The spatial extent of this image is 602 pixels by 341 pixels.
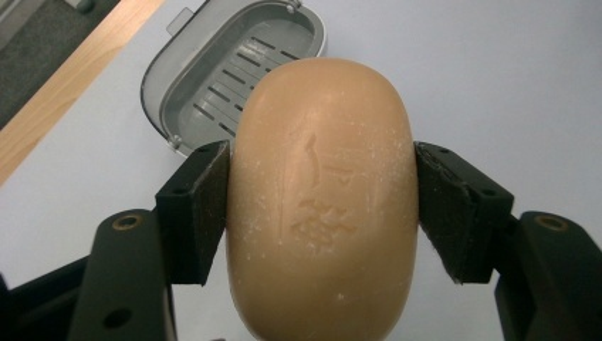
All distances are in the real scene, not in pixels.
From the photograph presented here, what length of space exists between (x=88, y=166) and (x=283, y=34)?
0.190 m

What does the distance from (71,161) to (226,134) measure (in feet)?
0.503

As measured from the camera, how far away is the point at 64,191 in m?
0.249

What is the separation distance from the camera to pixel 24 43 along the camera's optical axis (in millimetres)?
1105

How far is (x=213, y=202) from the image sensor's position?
85 mm

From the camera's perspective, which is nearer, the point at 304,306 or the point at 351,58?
the point at 304,306

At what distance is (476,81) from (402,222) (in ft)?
0.632

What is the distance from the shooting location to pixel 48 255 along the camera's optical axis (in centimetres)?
23.8

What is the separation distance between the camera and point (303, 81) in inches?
3.76

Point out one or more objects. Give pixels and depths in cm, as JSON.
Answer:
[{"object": "grey case", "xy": [213, 78], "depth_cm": 22.2}]

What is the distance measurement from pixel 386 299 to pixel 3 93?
1475mm

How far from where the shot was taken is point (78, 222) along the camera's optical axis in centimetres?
24.1

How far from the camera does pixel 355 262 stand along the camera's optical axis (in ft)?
0.265

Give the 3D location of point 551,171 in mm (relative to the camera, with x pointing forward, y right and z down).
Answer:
(210, 172, 0)

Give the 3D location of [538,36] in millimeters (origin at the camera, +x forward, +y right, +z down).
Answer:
(231, 180, -102)

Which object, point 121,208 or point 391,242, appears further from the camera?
point 121,208

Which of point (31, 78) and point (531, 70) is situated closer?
point (531, 70)

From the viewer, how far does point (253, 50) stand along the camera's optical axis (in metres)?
0.221
